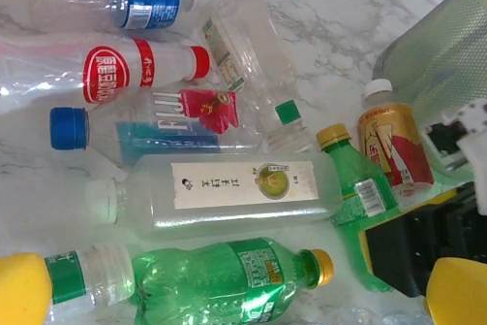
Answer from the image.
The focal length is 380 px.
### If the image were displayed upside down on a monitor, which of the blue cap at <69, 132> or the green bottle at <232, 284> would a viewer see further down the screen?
the blue cap

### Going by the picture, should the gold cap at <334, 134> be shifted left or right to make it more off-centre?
right

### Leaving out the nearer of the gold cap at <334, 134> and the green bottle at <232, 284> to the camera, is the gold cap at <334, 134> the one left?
yes

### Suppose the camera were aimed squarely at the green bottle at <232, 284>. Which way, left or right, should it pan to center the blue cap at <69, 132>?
left

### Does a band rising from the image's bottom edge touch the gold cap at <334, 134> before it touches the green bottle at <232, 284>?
no

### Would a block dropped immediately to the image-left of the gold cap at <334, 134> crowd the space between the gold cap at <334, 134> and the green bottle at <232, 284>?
yes

